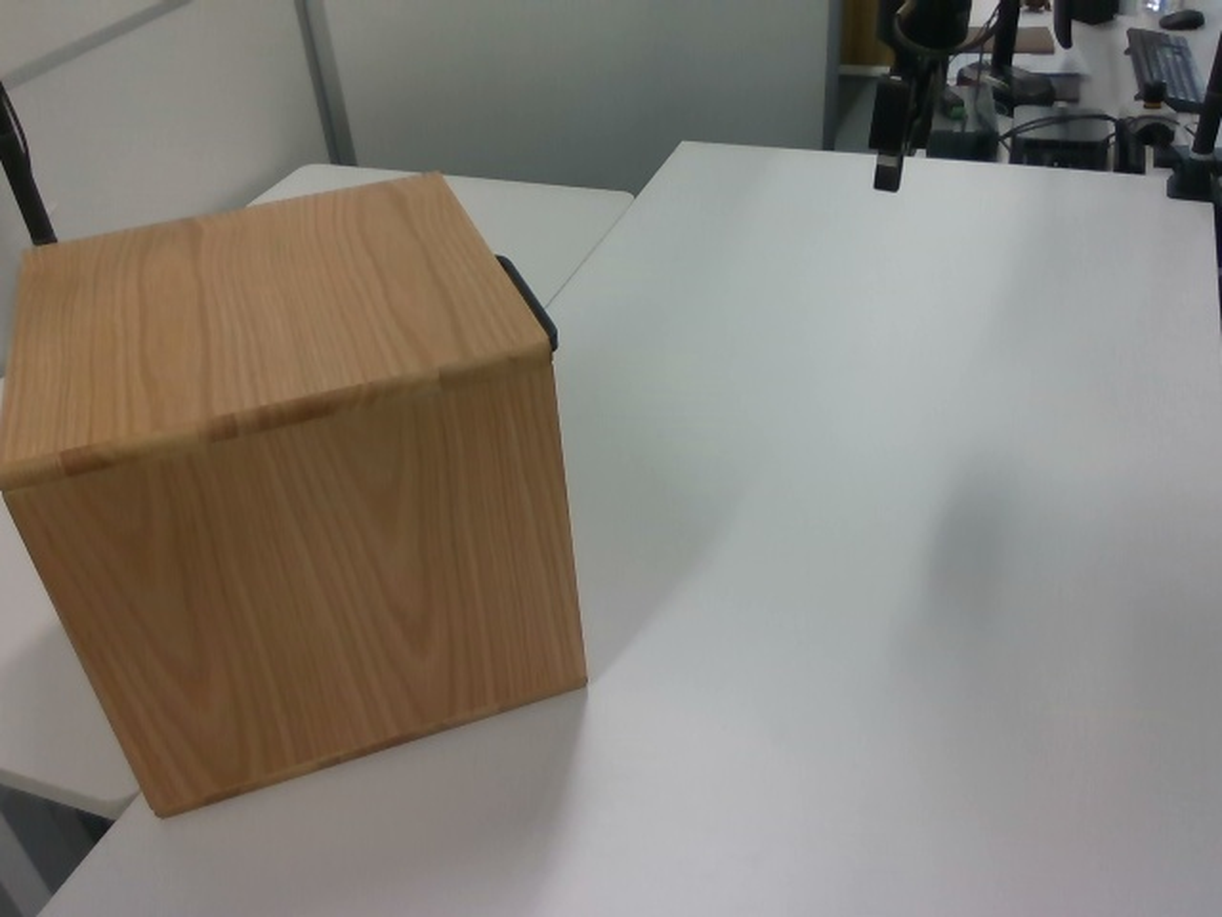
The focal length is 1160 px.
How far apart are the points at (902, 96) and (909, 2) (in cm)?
7.1
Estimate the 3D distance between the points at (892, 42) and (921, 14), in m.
0.033
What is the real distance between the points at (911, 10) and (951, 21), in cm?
3.4
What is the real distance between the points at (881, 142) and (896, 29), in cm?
8.7
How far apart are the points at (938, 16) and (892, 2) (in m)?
0.038
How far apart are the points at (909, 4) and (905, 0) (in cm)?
0.5
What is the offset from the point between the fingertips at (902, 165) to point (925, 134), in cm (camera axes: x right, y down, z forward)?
2.5, -3.2, 1.9
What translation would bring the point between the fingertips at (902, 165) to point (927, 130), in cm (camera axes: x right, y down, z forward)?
2.6, -3.5, 1.6
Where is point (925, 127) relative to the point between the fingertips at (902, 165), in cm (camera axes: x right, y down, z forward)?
2.4, -3.8, 1.5
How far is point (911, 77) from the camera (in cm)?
94.3
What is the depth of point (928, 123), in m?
1.046
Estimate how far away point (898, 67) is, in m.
0.947
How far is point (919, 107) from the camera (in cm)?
96.0
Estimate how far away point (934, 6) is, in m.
0.909
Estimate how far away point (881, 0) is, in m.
0.938
